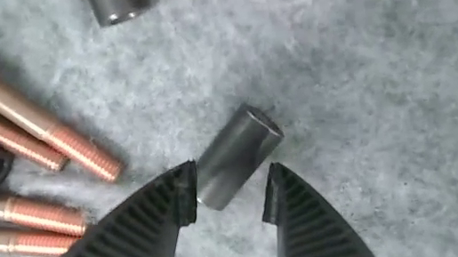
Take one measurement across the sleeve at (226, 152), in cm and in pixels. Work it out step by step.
Physical span ≈ 1.8 cm
Edge pixels: (212, 141), (252, 174)
Span in the image = √((252 - 212)² + (174 - 141)²) = 52 px
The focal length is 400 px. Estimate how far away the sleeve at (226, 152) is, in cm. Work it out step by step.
Depth = focal length × physical span / span in the image = 400 × 1.8 / 52 = 13.8 cm
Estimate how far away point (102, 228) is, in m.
0.10
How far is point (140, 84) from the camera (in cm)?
14.4
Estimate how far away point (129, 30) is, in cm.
14.1
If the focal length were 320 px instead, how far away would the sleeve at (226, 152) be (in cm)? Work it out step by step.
Depth = focal length × physical span / span in the image = 320 × 1.8 / 52 = 11.1 cm
